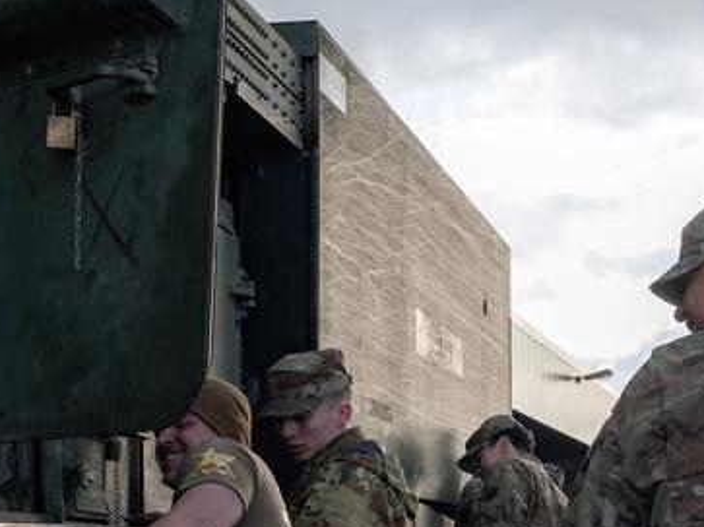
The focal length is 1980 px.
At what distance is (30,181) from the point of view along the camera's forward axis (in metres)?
4.16

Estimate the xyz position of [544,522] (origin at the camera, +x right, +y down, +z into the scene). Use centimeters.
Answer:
(96, 129, 993)

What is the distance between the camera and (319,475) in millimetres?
6024

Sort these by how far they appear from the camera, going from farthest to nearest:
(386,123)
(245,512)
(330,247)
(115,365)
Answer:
1. (386,123)
2. (330,247)
3. (245,512)
4. (115,365)

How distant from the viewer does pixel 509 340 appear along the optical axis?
1241 centimetres

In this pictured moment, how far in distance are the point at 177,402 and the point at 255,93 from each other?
319 centimetres

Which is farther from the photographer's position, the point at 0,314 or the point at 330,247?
the point at 330,247

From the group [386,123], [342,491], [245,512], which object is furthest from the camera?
[386,123]

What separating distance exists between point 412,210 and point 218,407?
159 inches

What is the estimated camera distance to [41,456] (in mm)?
4466

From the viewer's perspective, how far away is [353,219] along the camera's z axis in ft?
26.0

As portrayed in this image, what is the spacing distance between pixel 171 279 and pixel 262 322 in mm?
3252

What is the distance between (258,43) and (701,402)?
327 cm

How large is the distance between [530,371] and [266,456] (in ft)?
28.8

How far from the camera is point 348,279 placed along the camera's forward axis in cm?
779

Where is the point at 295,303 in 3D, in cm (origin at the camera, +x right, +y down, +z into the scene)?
(-21, 15, 726)

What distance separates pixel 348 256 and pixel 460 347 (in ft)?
9.00

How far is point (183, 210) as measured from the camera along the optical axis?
3.99 metres

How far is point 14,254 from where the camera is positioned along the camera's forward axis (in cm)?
415

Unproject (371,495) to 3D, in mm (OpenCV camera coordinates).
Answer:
(59, 700, 5971)

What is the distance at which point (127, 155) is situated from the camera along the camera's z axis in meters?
4.07

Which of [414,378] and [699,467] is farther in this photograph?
[414,378]

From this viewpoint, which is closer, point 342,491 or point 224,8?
point 224,8
